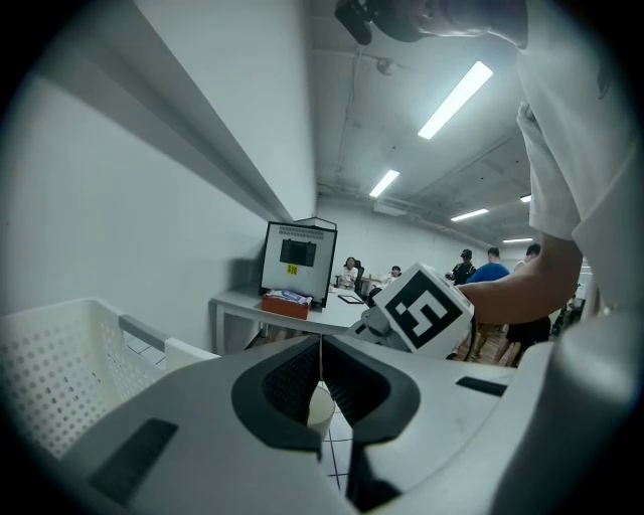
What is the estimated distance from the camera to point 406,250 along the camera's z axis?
457.7 cm

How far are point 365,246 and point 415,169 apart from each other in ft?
8.257

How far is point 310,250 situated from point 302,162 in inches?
53.86

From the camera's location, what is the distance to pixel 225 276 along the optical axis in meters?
0.856

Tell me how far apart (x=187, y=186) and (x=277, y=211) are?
43.49 inches

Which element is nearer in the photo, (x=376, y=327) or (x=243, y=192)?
(x=376, y=327)

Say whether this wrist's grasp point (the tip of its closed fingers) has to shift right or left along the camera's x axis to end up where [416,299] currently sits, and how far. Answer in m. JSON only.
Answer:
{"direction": "right", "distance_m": 0.077}

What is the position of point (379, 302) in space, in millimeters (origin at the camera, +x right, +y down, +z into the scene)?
(61, 48, 153)

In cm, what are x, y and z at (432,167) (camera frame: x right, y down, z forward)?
(228.4, -188.2, 247.7)

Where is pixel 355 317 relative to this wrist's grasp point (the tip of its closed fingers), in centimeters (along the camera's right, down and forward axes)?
(19.2, 30.8, 75.8)

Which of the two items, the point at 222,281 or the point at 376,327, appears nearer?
the point at 376,327

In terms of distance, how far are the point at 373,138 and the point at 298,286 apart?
2.819 metres

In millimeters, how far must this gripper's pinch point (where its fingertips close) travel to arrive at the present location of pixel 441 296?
93

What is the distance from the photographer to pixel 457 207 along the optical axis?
3.599 m

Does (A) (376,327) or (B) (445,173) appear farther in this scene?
(B) (445,173)

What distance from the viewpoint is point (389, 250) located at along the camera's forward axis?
14.986 ft

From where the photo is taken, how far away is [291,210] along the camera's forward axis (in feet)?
5.315

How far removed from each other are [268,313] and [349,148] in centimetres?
312.7

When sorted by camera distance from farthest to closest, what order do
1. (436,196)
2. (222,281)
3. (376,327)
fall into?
1. (436,196)
2. (222,281)
3. (376,327)

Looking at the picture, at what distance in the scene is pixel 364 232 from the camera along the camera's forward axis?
14.938 ft

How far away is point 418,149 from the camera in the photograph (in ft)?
7.043

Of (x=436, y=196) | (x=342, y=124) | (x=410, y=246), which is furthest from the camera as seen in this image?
(x=410, y=246)

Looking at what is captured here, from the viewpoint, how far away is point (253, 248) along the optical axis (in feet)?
3.904

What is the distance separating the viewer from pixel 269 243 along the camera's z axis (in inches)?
33.44

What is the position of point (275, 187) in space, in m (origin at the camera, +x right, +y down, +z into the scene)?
(-0.338, -0.503, 1.005)

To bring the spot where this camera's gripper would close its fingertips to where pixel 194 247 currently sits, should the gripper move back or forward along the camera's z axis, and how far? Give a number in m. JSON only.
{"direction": "forward", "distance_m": 0.456}

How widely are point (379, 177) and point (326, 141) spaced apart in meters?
1.691
